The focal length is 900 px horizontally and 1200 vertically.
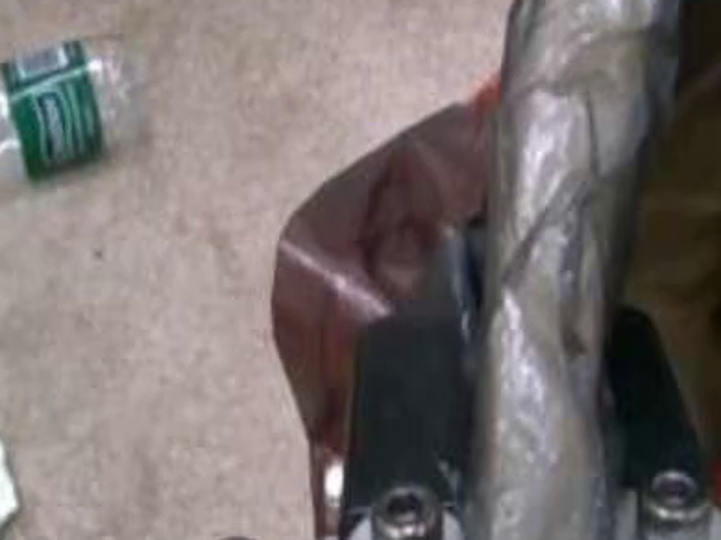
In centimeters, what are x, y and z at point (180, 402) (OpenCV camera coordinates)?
(-10.2, 5.7, 53.1)

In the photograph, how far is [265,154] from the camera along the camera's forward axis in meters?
0.671

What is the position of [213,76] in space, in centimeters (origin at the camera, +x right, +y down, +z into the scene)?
(-11.3, -11.3, 72.3)

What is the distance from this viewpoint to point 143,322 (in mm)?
564

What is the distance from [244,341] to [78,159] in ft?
0.549

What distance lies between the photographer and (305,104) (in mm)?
715

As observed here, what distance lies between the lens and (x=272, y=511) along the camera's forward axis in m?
0.494

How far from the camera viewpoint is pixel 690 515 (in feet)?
0.328

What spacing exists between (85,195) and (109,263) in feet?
0.186

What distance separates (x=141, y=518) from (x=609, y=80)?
0.419 meters

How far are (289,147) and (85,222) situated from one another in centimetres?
15.2

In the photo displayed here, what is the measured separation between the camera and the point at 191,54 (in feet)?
2.416

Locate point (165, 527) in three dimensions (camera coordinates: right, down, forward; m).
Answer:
(-0.100, 0.100, 0.481)

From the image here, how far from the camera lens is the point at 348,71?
2.447 ft

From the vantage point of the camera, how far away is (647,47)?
10.6 cm

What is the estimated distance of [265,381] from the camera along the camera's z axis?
54.7 centimetres

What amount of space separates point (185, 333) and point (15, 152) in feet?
0.525
